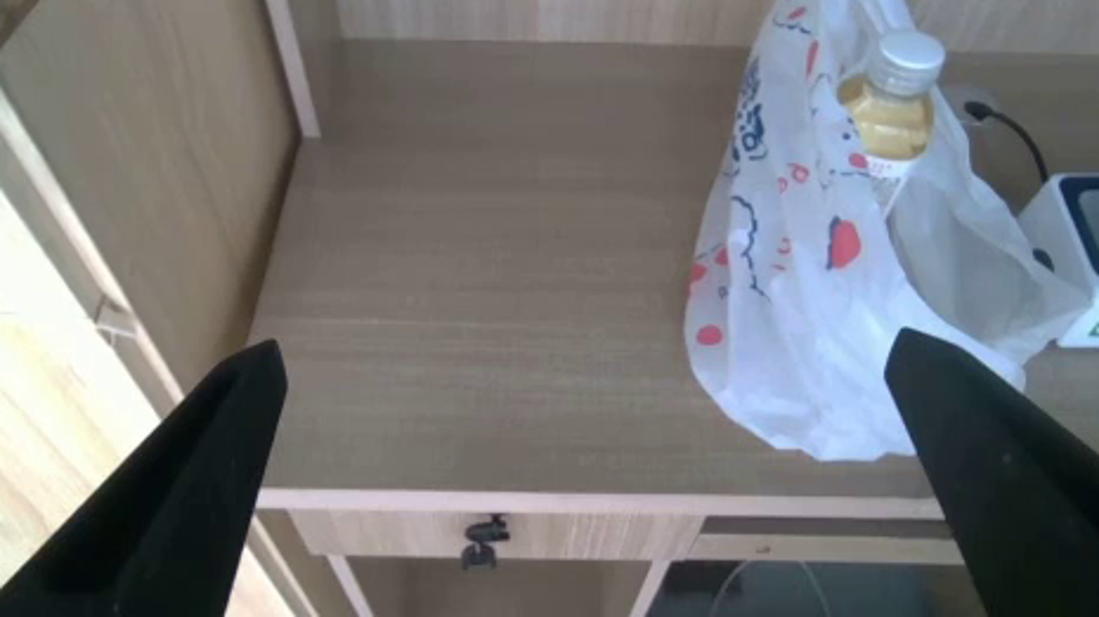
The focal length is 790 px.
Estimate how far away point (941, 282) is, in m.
0.57
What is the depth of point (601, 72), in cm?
72.0
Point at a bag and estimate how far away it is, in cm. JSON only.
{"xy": [807, 287], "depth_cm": 45.4}
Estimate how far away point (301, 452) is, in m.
0.50
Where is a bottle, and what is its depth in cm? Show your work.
Position in the image: (885, 95)
Endpoints: (850, 113), (932, 126)
Span in pixels = sqrt((932 - 850)**2 + (126 - 113)**2) = 83 px
Real span ~ 4.9 cm
Distance from the camera = focal length * real span / span in pixels = 790 * 4.9 / 83 = 46.6 cm
